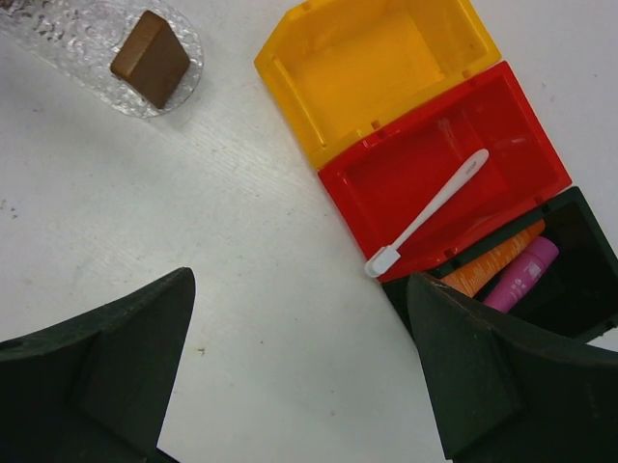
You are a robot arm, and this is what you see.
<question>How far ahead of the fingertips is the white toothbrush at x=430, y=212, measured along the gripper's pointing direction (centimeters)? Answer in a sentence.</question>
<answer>The axial distance from the jaws to the white toothbrush at x=430, y=212 is 15.9 centimeters.</answer>
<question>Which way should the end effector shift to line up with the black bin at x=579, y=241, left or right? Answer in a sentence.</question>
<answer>To bring the tool in line with the black bin at x=579, y=241, nudge it right.</answer>
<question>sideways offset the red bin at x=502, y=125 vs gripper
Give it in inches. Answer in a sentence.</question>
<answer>The off-center distance of the red bin at x=502, y=125 from the gripper centerline is 7.2 inches to the right.</answer>
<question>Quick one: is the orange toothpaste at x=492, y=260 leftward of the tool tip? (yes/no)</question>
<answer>No.</answer>
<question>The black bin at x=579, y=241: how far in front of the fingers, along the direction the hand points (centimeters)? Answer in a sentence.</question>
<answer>Depth-wise, along the approach, the black bin at x=579, y=241 lies in front of the fingers by 12.7 centimeters.</answer>
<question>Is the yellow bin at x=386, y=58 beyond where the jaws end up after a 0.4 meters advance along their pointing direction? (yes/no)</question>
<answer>No.</answer>
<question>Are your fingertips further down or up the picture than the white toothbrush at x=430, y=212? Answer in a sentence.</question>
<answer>In the picture, the fingertips appear further down.</answer>
